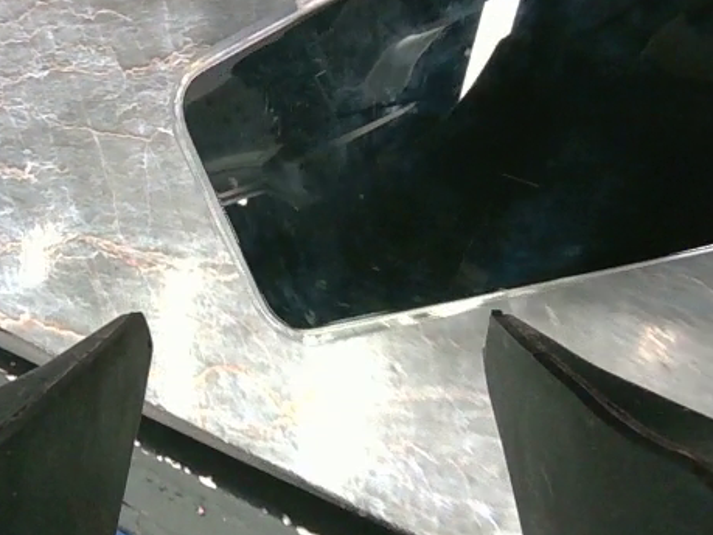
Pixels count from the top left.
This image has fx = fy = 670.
nearer the camera? pixel [17, 220] or pixel [48, 101]
Answer: pixel [48, 101]
Distance of pixel [232, 470] from the lens?
Answer: approx. 24.0 cm
Tell me if pixel [340, 514] is nearer to the camera than 55 cm. (yes/no)
Answer: yes
What depth would a depth sensor at the camera report for pixel [598, 355]?
Answer: approx. 16.1 cm
What is the depth value of pixel [592, 332]?
Answer: approx. 15.9 cm
What's the 3D distance pixel [592, 332] to pixel [340, 514]?
Answer: approx. 11.3 cm
